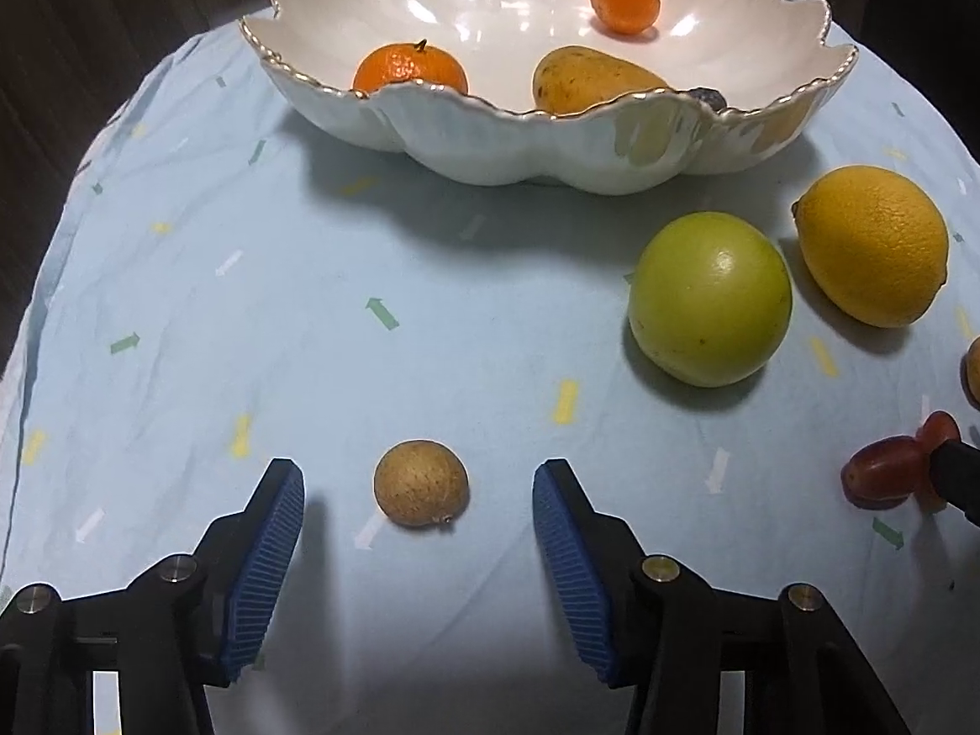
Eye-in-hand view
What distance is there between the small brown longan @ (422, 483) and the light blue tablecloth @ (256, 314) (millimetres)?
roughly 93 millimeters
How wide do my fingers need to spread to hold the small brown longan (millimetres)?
roughly 23 millimeters
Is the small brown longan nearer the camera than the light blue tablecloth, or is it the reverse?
the small brown longan
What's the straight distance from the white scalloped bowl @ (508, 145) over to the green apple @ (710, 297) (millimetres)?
roughly 70 millimeters
